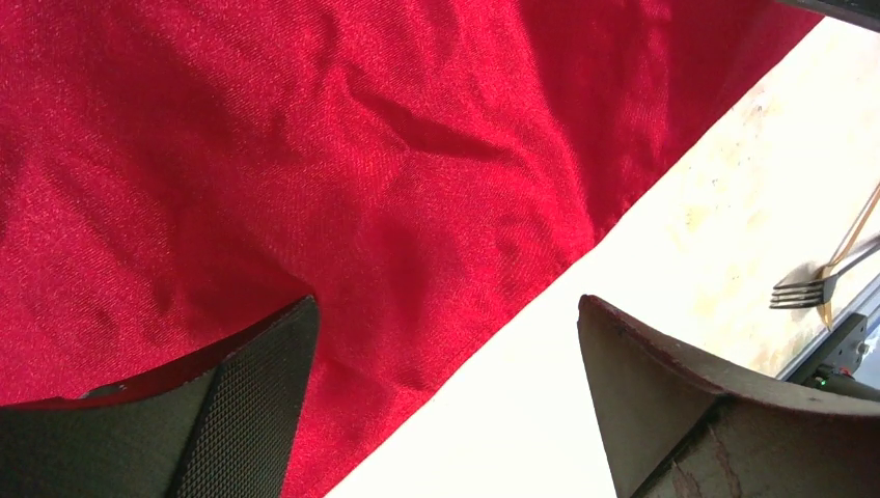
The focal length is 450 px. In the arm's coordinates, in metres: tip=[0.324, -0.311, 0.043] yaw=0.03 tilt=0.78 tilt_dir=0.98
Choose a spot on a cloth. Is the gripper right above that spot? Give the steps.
Cloth: pixel (380, 155)
Where the gripper would land: (413, 285)
Offset right in the picture ≈ -0.013 m
Offset up in the picture ≈ 0.049 m
Picture right, in the arm's axes = (cos(yaw), sin(yaw)) = (cos(0.03), sin(0.03)) = (1.000, 0.030)
Picture up, in the arm's axes = (-sin(yaw), cos(yaw)) = (-0.030, 1.000)
Move = offset right * picture right + offset up * picture up = -0.013 * (1.000, 0.030) + 0.049 * (-0.030, 1.000) = (-0.014, 0.049) m
Goal = tip + move = (0.324, -0.311) + (-0.014, 0.049) = (0.310, -0.262) m
Length of the move = sqrt((-0.014)^2 + 0.049^2) = 0.051 m
Lined up (within 0.02 m)? 0.051 >= 0.02, so no
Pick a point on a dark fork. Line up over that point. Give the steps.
Dark fork: pixel (801, 295)
Where the gripper would land: (413, 285)
Offset right in the picture ≈ 0.327 m
Offset up in the picture ≈ -0.062 m
Picture right, in the arm's axes = (cos(yaw), sin(yaw)) = (cos(0.03), sin(0.03)) = (1.000, 0.030)
Picture up, in the arm's axes = (-sin(yaw), cos(yaw)) = (-0.030, 1.000)
Move = offset right * picture right + offset up * picture up = 0.327 * (1.000, 0.030) + (-0.062) * (-0.030, 1.000) = (0.329, -0.052) m
Goal = tip + move = (0.324, -0.311) + (0.329, -0.052) = (0.653, -0.363) m
Length of the move = sqrt(0.329^2 + (-0.052)^2) = 0.333 m
Lined up before the move (within 0.02 m)? 0.333 >= 0.02, so no
